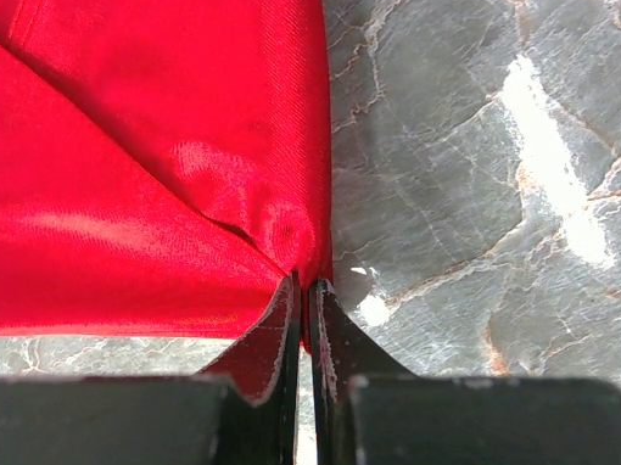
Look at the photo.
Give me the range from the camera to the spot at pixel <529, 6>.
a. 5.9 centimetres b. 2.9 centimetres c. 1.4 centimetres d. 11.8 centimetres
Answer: d.
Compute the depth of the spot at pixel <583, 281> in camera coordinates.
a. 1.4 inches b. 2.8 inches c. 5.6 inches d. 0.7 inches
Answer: c.
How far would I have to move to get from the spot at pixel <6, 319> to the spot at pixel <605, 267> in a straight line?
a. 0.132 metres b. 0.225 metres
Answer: b.
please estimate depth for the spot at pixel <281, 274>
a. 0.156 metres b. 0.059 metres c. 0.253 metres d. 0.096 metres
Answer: a.
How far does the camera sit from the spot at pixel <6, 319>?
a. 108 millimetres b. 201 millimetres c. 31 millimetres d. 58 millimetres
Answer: b.
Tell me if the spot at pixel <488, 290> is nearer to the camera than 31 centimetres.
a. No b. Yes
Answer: b.
